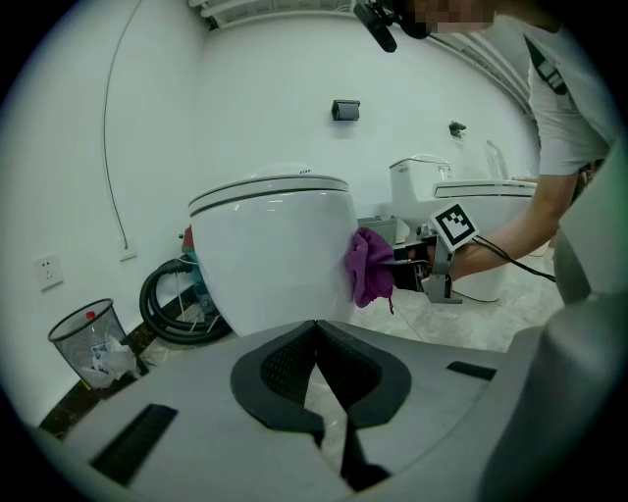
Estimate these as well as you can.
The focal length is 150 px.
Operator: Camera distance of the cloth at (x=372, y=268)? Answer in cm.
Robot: Depth: 25.5cm.
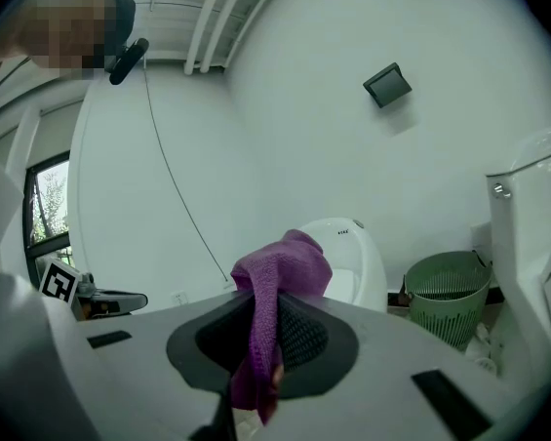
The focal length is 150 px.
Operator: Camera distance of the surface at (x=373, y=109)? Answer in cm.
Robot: Depth: 54.0cm.
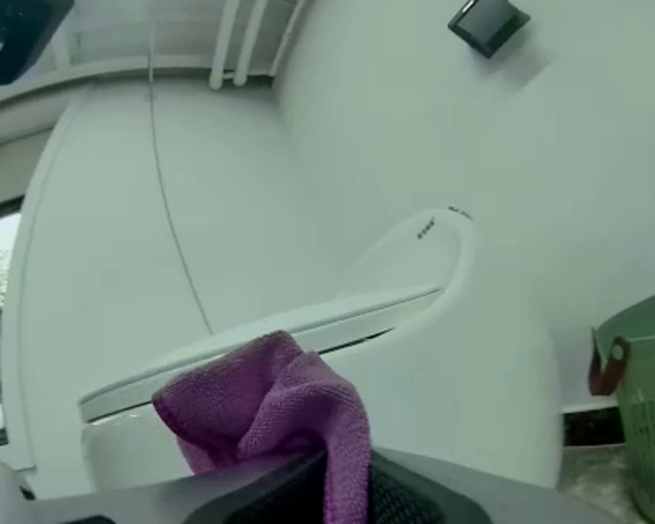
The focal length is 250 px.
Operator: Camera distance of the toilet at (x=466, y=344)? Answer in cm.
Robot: Depth: 18.0cm.
